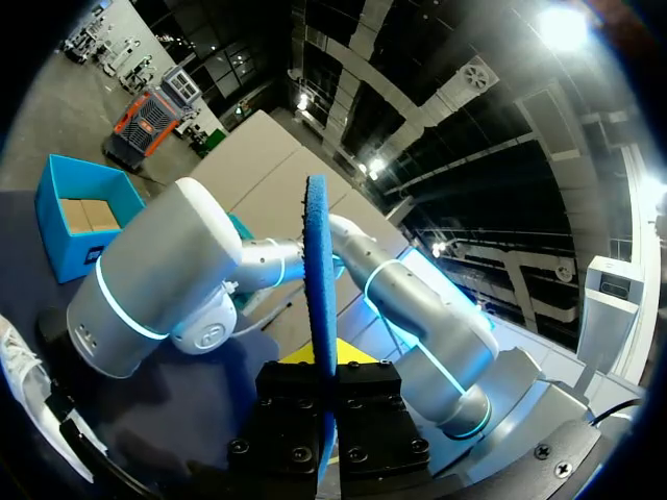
the spot at pixel (434, 154) z distance from camera - 5.60 metres
the spot at pixel (342, 281) observed depth - 2.10 metres
depth at the spot at pixel (477, 372) - 0.23 metres
